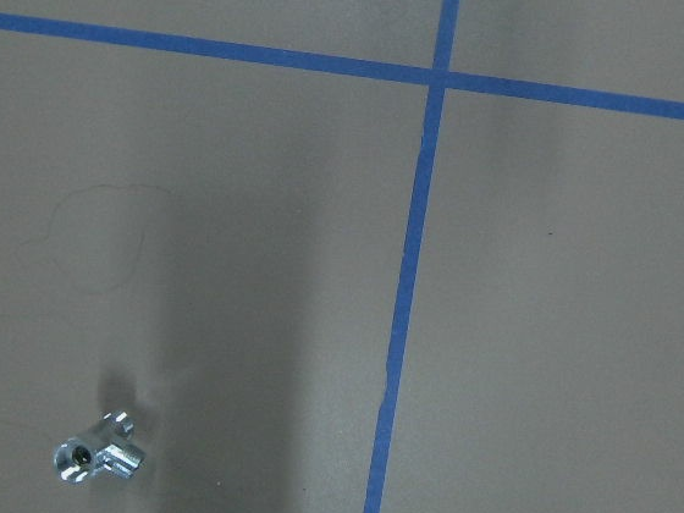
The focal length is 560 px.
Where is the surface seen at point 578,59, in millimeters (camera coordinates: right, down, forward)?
(143, -119, 342)

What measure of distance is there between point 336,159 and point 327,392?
0.481 ft

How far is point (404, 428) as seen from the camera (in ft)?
1.162

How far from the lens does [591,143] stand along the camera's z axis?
343 mm

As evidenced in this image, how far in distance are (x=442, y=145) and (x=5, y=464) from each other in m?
0.350

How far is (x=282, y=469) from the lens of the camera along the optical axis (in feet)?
1.177

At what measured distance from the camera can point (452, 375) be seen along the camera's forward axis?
0.352 meters

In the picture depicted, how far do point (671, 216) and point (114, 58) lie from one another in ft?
1.174

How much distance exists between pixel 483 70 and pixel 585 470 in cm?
25.6

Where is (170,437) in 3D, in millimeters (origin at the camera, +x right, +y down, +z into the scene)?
(-110, 117, 362)

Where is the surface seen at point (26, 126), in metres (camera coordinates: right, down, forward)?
(-0.201, -0.083, 0.359)

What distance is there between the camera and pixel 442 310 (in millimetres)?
351

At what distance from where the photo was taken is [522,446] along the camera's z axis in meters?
0.351

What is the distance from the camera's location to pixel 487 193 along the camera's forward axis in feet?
1.139

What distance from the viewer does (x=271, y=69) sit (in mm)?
350

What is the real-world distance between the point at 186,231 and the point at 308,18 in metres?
0.152

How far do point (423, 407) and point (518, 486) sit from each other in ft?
0.255

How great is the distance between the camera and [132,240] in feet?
1.175
